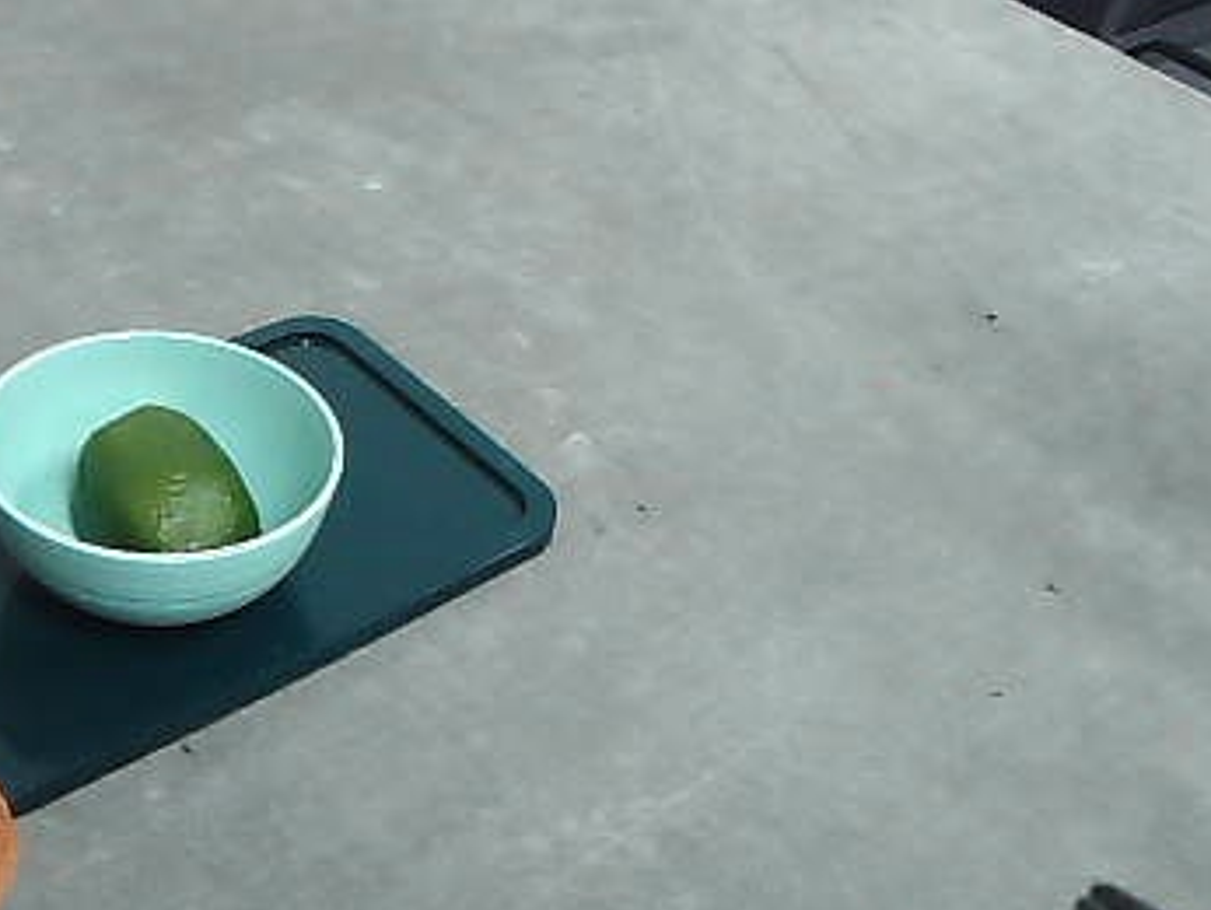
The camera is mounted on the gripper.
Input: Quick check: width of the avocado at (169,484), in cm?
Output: roughly 5.7cm
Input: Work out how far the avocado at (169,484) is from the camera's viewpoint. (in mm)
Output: roughly 534mm
